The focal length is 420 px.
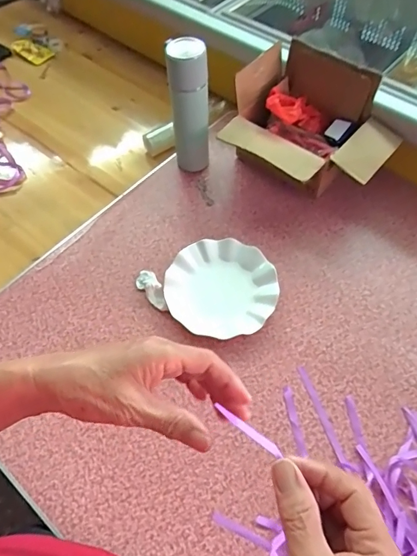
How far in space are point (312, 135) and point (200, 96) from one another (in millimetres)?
225

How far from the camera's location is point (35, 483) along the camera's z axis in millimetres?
564

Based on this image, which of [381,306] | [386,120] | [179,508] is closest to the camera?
[179,508]

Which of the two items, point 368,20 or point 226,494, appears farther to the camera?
point 368,20

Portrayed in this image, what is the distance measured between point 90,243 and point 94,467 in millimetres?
380

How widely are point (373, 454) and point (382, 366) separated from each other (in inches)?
5.14

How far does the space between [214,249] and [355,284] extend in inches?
9.76

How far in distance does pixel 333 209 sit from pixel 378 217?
84 mm

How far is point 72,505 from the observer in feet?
1.809

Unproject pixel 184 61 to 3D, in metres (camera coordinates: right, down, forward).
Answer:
(-0.038, -0.337, 0.658)

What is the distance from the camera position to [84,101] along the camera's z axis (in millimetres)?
1033

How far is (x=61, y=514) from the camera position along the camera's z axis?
54.5 centimetres

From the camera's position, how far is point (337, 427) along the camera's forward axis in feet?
1.966

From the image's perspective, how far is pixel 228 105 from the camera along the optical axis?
0.960 m

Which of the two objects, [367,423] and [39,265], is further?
[39,265]

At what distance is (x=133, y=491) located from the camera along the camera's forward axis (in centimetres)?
56.1

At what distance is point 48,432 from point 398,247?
0.651 meters

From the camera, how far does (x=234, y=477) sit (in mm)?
568

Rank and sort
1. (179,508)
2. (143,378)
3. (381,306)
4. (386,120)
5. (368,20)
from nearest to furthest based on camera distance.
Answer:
(143,378), (179,508), (381,306), (386,120), (368,20)

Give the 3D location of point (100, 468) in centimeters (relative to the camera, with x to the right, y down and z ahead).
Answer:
(-14.8, 26.1, 57.6)

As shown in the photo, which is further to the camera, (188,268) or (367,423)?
(188,268)

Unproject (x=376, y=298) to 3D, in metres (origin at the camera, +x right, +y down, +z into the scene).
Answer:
(0.281, 0.034, 0.706)

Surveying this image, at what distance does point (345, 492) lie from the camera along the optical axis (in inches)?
10.15
